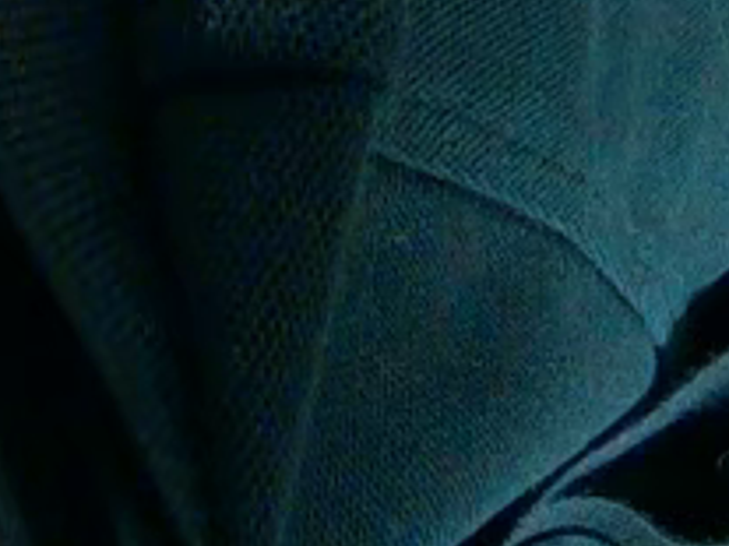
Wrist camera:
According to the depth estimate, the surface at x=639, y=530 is 9.1 in from the camera.
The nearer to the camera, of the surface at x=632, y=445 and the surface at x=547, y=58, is the surface at x=547, y=58.
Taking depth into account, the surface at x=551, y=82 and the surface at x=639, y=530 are 3.6 in apart.
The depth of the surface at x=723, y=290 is 9.0 in.
